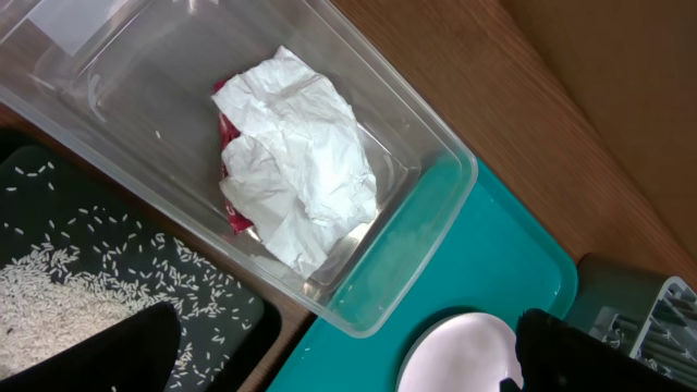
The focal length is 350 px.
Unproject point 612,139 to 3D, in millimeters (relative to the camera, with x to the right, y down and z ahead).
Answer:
(384, -84, 513)

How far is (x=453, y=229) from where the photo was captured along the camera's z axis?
427mm

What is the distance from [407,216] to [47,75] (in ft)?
1.115

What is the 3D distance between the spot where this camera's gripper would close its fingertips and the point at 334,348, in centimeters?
31.4

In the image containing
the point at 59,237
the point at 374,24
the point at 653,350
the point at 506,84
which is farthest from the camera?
the point at 653,350

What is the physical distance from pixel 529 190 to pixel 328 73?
31.5cm

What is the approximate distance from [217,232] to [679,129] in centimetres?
55.2

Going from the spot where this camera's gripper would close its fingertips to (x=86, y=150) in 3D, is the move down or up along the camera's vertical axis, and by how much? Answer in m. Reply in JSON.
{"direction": "up", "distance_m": 0.062}

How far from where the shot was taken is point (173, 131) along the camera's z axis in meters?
0.313

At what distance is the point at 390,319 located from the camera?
1.321 ft

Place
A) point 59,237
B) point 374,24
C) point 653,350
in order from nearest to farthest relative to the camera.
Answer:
point 59,237 → point 374,24 → point 653,350

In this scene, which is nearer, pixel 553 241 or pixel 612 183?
pixel 553 241

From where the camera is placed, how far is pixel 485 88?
0.439 metres

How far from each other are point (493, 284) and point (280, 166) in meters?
0.323

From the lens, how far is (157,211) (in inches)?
12.31

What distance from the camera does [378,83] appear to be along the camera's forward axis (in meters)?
0.306

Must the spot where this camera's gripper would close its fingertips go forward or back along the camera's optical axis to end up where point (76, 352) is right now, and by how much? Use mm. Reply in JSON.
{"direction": "back", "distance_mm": 30}

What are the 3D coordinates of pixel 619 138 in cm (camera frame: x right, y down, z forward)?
(38.6, -8.4, 50.3)

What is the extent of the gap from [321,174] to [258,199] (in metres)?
0.062

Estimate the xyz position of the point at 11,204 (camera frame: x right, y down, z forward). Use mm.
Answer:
(-266, 5, 275)

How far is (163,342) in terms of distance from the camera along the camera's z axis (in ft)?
0.288

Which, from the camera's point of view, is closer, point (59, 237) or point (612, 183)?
point (59, 237)

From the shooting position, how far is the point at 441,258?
424 millimetres

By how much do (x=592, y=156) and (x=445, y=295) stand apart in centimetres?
31.3

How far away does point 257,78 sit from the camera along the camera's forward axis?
0.295m

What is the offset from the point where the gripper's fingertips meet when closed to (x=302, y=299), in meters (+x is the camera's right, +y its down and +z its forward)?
(-0.035, 0.044, 0.172)

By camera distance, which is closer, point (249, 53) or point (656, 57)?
point (249, 53)
